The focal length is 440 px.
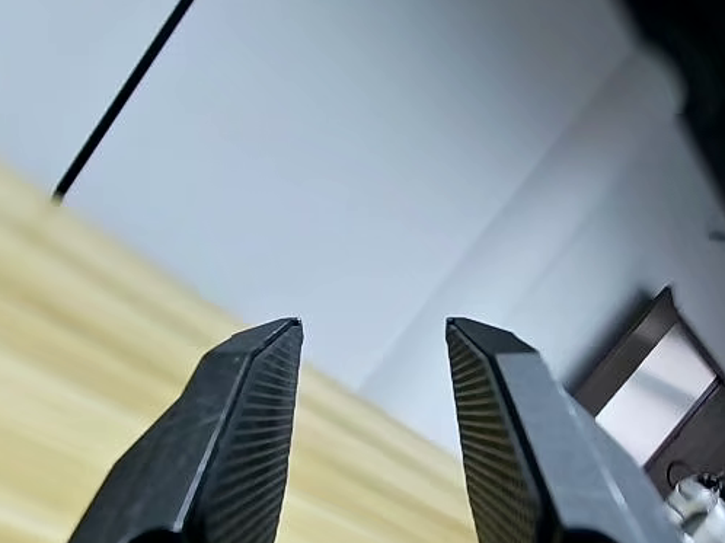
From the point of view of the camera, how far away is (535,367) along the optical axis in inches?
2.70

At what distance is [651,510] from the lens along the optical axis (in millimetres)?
51

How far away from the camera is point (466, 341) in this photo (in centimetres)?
8.0

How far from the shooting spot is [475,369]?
74 mm

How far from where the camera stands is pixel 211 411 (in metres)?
0.06

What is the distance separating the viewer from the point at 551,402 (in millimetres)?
62

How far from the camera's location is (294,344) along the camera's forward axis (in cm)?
9.3

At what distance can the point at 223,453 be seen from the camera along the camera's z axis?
0.06m

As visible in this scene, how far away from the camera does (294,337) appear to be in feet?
0.31
